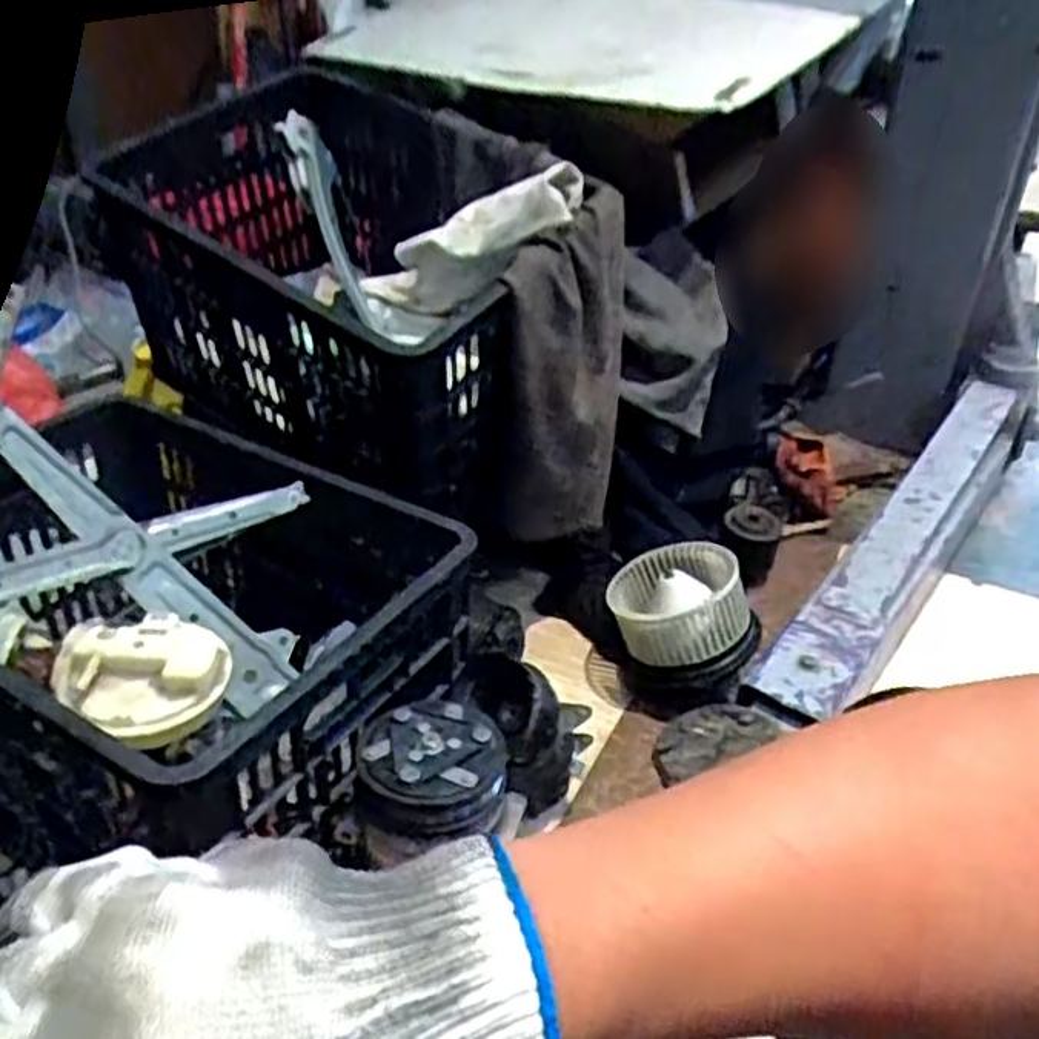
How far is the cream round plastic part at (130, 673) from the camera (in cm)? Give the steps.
Edges: (49, 680), (231, 679)
True size ~ 13.4 cm
Size in the image = sqrt((231 - 49)**2 + (680 - 679)**2) = 182 px
Focal length ~ 940 px
Distance from the camera = focal length * true size / size in the image = 940 * 13.4 / 182 = 69.2 cm
